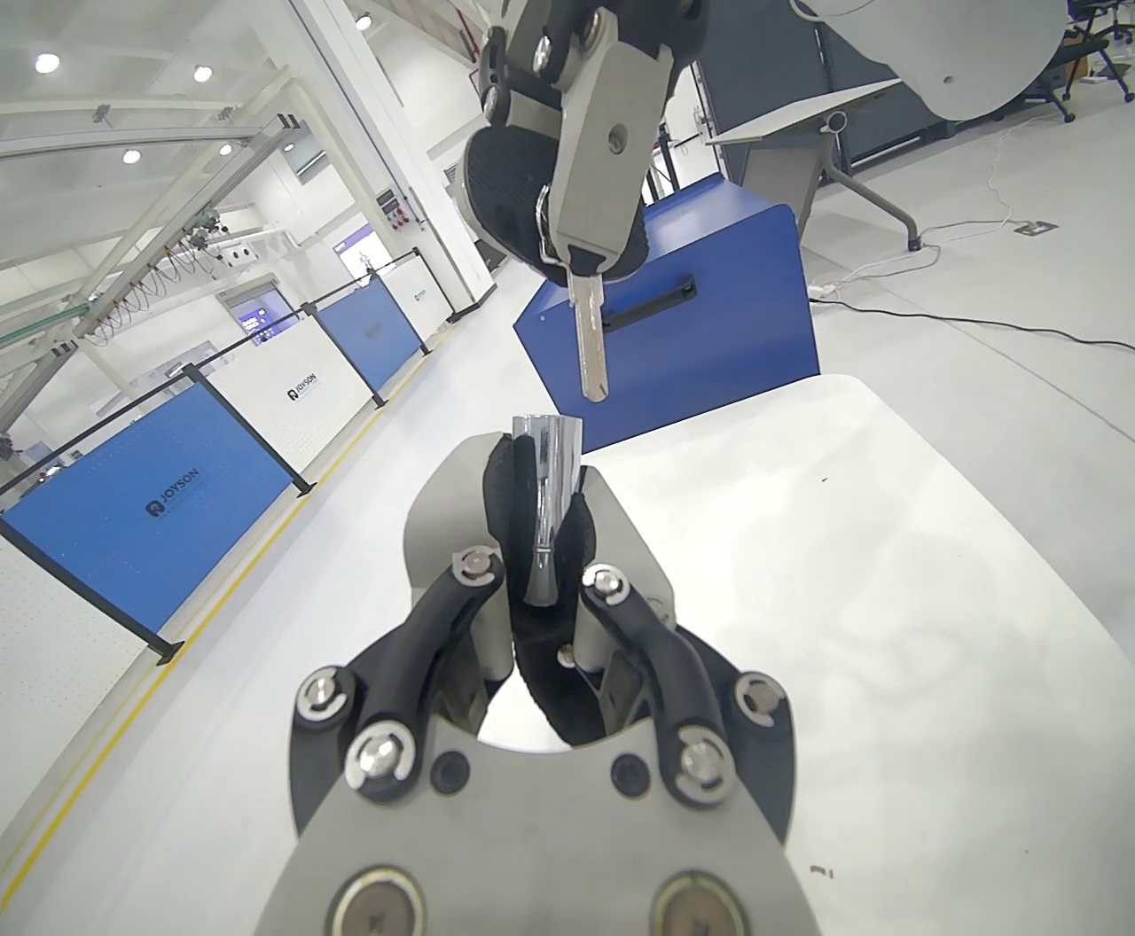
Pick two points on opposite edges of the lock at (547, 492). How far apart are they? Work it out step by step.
True size ≈ 4.9 cm
Edges: (547, 415), (547, 606)
Size in the image = 606 - 415 = 191 px
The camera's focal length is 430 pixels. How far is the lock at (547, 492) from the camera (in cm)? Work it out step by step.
Depth = focal length * true size / size in the image = 430 * 4.9 / 191 = 11.0 cm
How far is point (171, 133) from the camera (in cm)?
394.7
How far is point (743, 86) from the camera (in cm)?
296.0
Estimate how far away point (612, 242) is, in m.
0.115
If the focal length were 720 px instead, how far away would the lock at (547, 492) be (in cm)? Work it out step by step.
Depth = focal length * true size / size in the image = 720 * 4.9 / 191 = 18.5 cm
